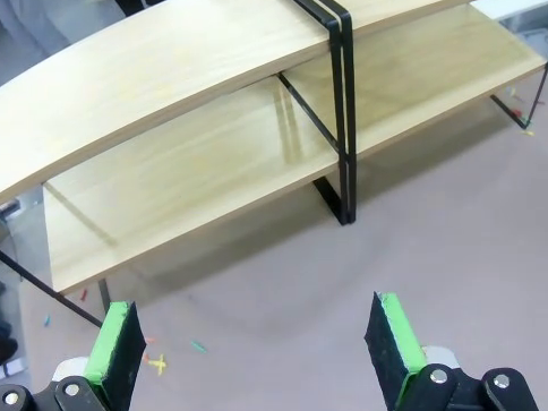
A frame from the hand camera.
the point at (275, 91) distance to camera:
23.5 inches
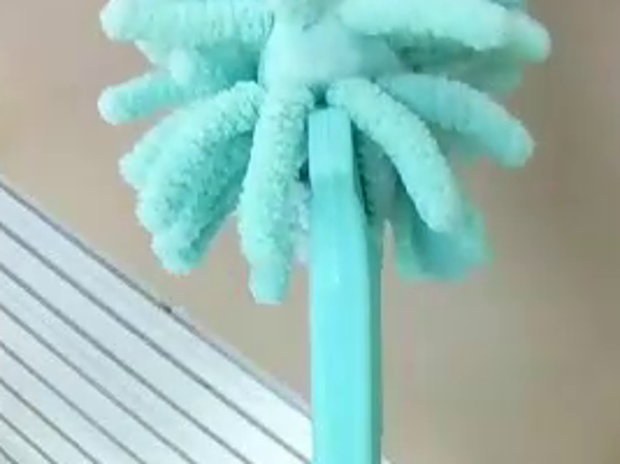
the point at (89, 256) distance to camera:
24.6 inches
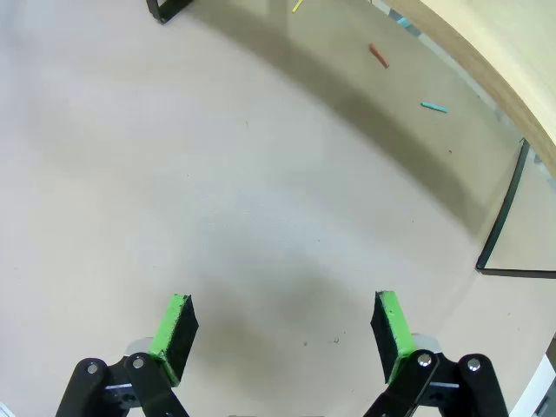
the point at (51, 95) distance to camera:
9.1 inches
